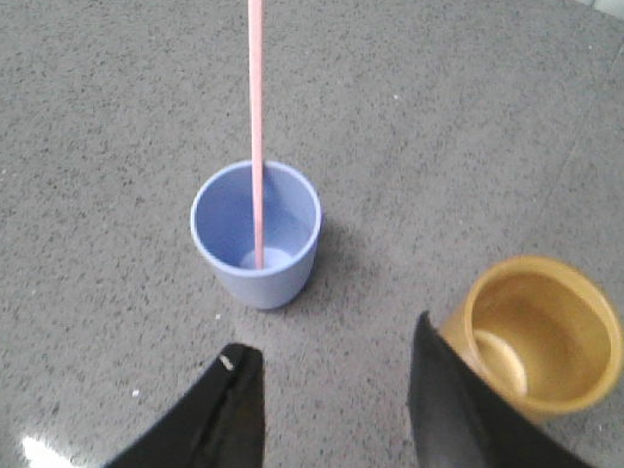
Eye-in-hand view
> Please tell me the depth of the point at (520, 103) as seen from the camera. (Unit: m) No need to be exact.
Its depth is about 0.53 m.
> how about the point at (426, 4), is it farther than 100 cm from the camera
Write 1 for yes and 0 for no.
0
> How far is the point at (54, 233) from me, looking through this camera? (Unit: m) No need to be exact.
Depth: 0.46 m.
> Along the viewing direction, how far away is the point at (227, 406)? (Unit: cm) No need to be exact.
9 cm, roughly.
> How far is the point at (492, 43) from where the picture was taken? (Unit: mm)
The camera is 558 mm from the point at (492, 43).
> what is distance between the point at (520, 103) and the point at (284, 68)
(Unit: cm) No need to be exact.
I'd say 22 cm.
